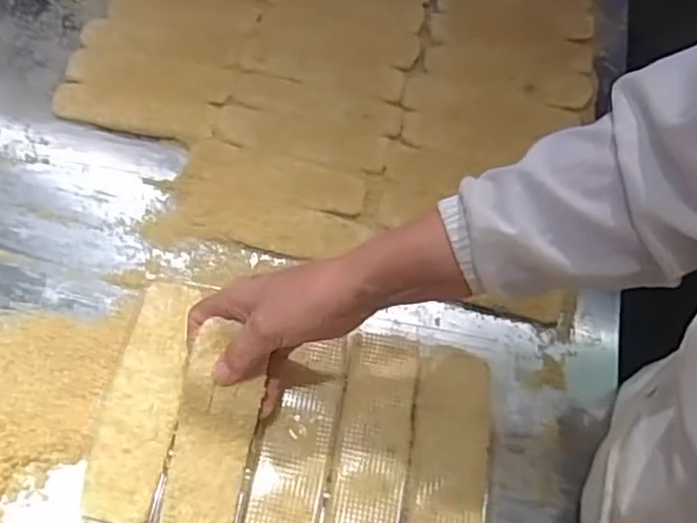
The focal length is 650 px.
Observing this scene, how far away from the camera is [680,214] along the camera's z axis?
374mm

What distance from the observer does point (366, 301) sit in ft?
1.44

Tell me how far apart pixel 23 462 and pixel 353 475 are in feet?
0.91

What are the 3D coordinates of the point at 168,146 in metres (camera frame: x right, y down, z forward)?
(-0.196, -0.125, 0.691)

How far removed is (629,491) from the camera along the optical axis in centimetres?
37.7

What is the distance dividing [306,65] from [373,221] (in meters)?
0.23

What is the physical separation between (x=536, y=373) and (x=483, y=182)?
0.26 m

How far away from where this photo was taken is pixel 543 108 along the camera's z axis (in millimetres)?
765

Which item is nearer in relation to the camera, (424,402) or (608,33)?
(424,402)

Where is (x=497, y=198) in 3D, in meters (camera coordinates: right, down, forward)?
(0.091, -0.039, 0.410)

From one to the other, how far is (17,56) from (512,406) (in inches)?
26.65

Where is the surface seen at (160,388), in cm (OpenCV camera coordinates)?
(-14.8, 10.0, 49.9)

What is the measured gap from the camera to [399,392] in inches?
21.00

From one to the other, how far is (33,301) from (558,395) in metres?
0.50

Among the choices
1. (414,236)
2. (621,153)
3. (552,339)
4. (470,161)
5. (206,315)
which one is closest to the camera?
(621,153)

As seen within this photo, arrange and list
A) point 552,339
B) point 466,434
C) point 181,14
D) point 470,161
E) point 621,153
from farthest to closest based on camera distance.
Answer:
point 181,14 → point 470,161 → point 552,339 → point 466,434 → point 621,153

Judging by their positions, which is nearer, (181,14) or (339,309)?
(339,309)

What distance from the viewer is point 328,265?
444mm

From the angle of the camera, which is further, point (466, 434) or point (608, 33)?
point (608, 33)

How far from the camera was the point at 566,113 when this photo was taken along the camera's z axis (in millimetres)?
764

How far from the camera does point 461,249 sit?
0.42 metres

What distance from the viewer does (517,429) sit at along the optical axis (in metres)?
0.60

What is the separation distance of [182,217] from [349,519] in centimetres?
33.6
